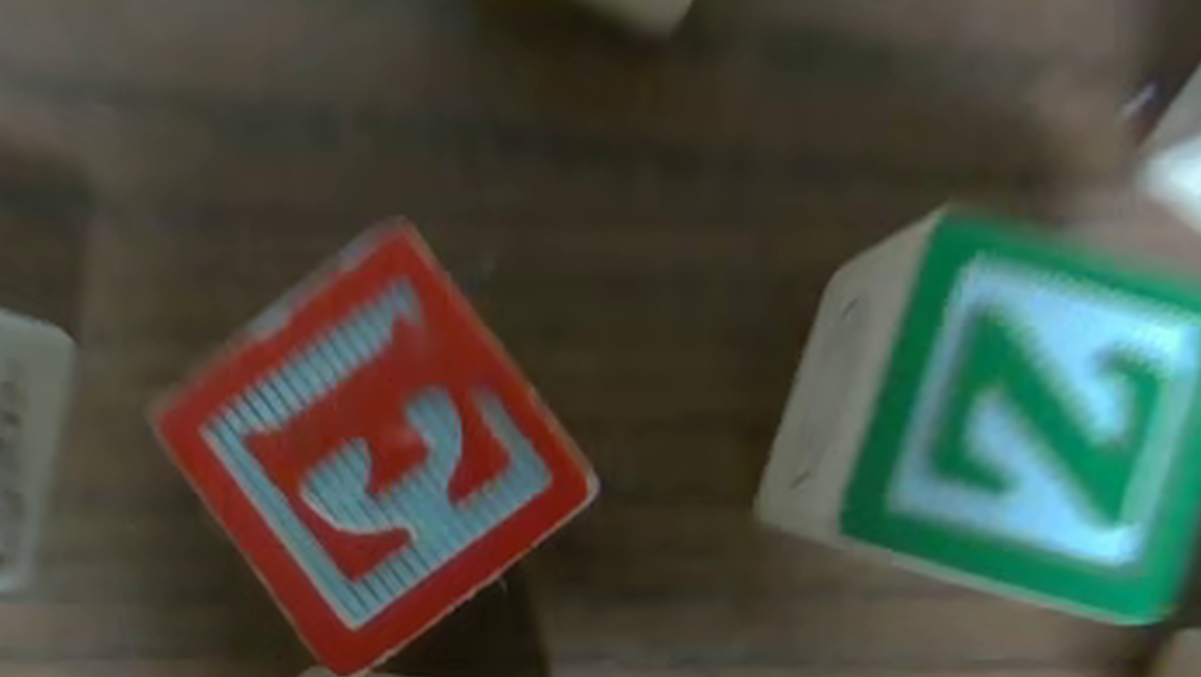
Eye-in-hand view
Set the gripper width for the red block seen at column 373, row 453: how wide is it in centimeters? 2.9 cm
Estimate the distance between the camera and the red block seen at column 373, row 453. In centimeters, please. 9.8 cm
